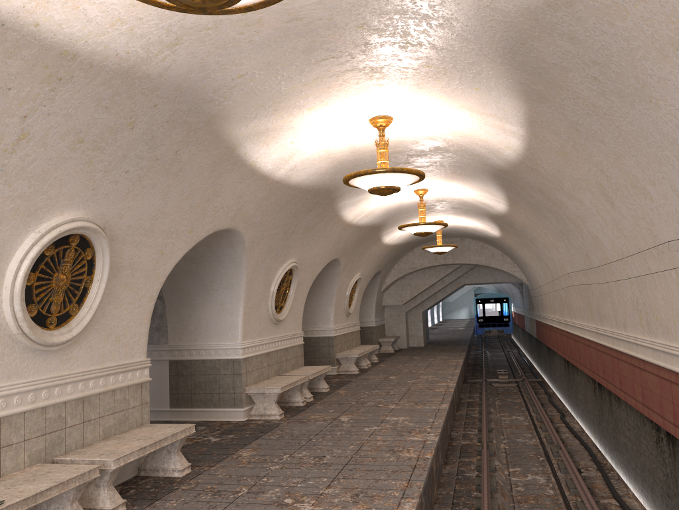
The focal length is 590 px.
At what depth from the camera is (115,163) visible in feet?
17.1

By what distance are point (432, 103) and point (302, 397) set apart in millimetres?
6106

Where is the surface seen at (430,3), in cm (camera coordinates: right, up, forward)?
(66, 183, 428)

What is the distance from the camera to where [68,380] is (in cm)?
545

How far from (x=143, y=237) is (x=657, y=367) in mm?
5689

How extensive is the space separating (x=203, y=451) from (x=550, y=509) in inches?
187

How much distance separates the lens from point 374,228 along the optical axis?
47.4 feet

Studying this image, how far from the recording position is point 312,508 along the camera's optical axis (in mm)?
5116

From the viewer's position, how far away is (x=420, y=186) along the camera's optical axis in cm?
1153

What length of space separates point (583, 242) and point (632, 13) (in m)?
5.75

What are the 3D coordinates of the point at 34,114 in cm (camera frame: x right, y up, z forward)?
(-216, 99, 416)

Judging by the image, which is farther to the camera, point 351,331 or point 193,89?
point 351,331

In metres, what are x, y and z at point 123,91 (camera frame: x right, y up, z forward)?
(-1.70, 1.28, 4.62)

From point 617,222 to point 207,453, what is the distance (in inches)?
215

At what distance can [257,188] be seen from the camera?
7.84 meters

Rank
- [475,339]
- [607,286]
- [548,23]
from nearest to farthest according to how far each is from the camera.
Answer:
1. [548,23]
2. [607,286]
3. [475,339]

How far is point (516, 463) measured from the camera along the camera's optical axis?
406 inches

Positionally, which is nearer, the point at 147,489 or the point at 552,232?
the point at 147,489

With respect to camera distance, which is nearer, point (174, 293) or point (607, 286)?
point (607, 286)

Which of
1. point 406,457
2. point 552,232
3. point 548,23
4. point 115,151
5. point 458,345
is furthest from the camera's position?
point 458,345

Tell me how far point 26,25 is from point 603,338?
8.54 m

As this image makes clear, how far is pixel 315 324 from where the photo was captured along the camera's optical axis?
15343 millimetres

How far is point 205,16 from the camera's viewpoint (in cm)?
430
